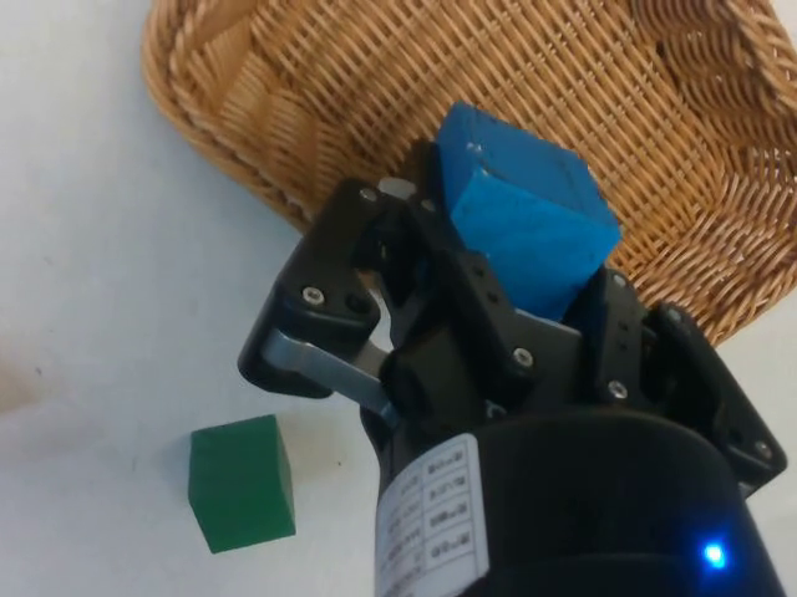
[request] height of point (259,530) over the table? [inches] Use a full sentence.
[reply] Point (259,530) is 2.0 in above the table.
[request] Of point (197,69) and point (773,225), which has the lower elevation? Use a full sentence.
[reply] Of point (197,69) and point (773,225), point (773,225) is lower.
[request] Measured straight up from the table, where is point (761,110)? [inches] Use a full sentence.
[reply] Relative to the table, the height of point (761,110) is 1.6 in.
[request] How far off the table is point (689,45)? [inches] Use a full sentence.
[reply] Point (689,45) is 1.0 in above the table.
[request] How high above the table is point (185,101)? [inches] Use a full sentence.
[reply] Measured up from the table, point (185,101) is at 2.7 in.
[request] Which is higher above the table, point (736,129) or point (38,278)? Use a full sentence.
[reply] Of point (736,129) and point (38,278), point (736,129) is higher.
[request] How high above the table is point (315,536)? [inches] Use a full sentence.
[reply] Point (315,536) is 0.0 in above the table.
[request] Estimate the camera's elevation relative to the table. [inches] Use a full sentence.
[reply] The lens's height over the table is 12.9 in.
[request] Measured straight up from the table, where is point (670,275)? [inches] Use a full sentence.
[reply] Relative to the table, the height of point (670,275) is 0.9 in.
